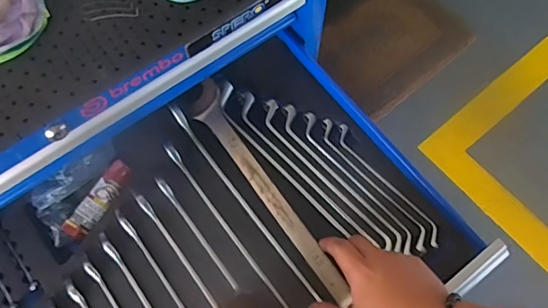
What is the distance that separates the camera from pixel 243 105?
23.23 inches

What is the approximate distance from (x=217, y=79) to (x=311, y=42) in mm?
132

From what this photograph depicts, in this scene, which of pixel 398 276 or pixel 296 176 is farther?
pixel 296 176

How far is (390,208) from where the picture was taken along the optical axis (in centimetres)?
54.9

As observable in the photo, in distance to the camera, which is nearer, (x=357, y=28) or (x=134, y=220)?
(x=134, y=220)

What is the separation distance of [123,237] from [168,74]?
191 mm

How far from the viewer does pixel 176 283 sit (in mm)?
517

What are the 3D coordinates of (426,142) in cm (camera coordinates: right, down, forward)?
(46.2, -3.5, 143.1)

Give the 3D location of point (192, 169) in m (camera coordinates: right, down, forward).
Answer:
(-0.096, 0.018, 0.554)

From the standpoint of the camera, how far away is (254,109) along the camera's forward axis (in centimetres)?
59.0

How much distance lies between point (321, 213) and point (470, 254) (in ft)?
0.552

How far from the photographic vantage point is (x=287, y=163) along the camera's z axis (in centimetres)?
56.6

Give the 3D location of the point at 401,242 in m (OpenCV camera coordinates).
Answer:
(0.141, 0.099, 0.522)

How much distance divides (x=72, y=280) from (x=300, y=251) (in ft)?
0.815

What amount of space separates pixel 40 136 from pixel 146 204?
15.0 centimetres

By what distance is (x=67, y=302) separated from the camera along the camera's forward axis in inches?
19.72

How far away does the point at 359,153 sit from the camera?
575 millimetres

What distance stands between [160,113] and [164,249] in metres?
0.159

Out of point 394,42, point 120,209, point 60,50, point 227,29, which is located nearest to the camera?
point 60,50

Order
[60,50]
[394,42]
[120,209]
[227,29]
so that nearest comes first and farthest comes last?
[60,50] < [227,29] < [120,209] < [394,42]

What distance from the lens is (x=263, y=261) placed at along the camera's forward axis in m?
0.517

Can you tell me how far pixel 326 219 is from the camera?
538 millimetres

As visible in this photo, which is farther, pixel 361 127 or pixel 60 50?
pixel 361 127
